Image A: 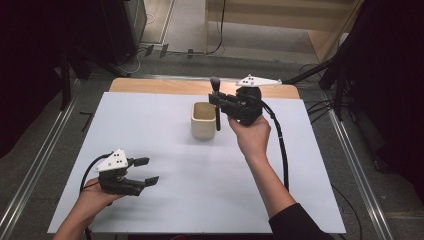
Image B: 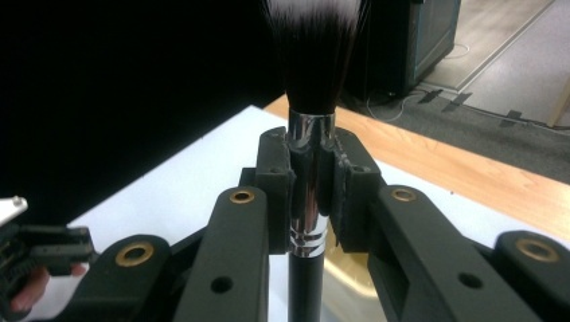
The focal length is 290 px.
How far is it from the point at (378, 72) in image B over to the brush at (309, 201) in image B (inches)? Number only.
64.7
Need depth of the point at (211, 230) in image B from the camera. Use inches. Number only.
2.5
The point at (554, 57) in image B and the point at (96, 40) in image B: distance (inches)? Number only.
87.8
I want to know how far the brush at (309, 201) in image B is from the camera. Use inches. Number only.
3.8
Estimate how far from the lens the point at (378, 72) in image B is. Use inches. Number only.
62.2
